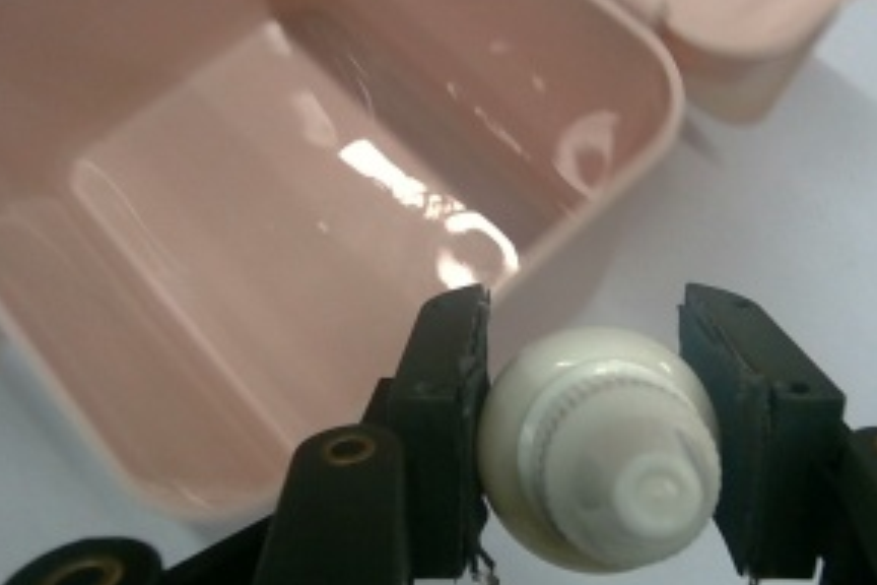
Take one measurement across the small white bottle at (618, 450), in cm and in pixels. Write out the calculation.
Physical span ≈ 2.8 cm
Edge pixels: (479, 450), (717, 450)
Span in pixels = 717 − 479 = 238 px
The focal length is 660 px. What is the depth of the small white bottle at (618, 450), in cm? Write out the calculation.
Depth = focal length × physical span ÷ span in pixels = 660 × 2.8 ÷ 238 = 7.8 cm
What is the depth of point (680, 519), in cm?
7.0
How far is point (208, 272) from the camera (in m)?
0.28
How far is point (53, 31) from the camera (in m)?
0.25
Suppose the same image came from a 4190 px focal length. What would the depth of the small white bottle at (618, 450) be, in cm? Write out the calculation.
Depth = focal length × physical span ÷ span in pixels = 4190 × 2.8 ÷ 238 = 49.3 cm
